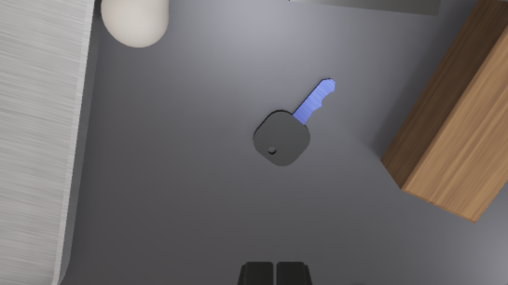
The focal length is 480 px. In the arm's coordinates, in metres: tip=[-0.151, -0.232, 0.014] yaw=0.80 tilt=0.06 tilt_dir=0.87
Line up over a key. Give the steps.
Key: pixel (289, 127)
Where the gripper would land: (263, 165)
Gap right in the image ≈ 0.012 m
Gap up in the image ≈ 0.020 m
Image right, in the arm's axes = (cos(yaw), sin(yaw)) = (cos(0.80), sin(0.80)) = (0.697, 0.717)
Image up, in the arm's axes = (-sin(yaw), cos(yaw)) = (-0.717, 0.697)
Move = gap right × image right + gap up × image up = 0.012 × (0.697, 0.717) + 0.020 × (-0.717, 0.697) = (-0.006, 0.023) m
Goal = tip + move = (-0.151, -0.232) + (-0.006, 0.023) = (-0.157, -0.209) m
Length of the move = √((-0.006)² + 0.023²) = 0.024 m
Lined up already (within 0.02 m)? 0.024 ≥ 0.02, so no
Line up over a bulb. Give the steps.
Bulb: pixel (136, 14)
Where the gripper would land: (263, 165)
Gap right in the image ≈ -0.050 m
Gap up in the image ≈ 0.073 m
Image right, in the arm's axes = (cos(yaw), sin(yaw)) = (cos(0.80), sin(0.80)) = (0.697, 0.717)
Image up, in the arm's axes = (-sin(yaw), cos(yaw)) = (-0.717, 0.697)
Move = gap right × image right + gap up × image up = -0.050 × (0.697, 0.717) + 0.073 × (-0.717, 0.697) = (-0.087, 0.015) m
Goal = tip + move = (-0.151, -0.232) + (-0.087, 0.015) = (-0.238, -0.217) m
Length of the move = √((-0.087)² + 0.015²) = 0.088 m
Lined up already (within 0.02 m)? 0.088 ≥ 0.02, so no
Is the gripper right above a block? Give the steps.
Block: pixel (486, 106)
Where the gripper would land: (263, 165)
Gap right in the image ≈ 0.090 m
Gap up in the image ≈ 0.040 m
Image right, in the arm's axes = (cos(yaw), sin(yaw)) = (cos(0.80), sin(0.80)) = (0.697, 0.717)
Image up, in the arm's axes = (-sin(yaw), cos(yaw)) = (-0.717, 0.697)
Move = gap right × image right + gap up × image up = 0.090 × (0.697, 0.717) + 0.040 × (-0.717, 0.697) = (0.034, 0.092) m
Goal = tip + move = (-0.151, -0.232) + (0.034, 0.092) = (-0.117, -0.140) m
Length of the move = √(0.034² + 0.092²) = 0.098 m
Lined up (within 0.02 m)? 0.098 ≥ 0.02, so no
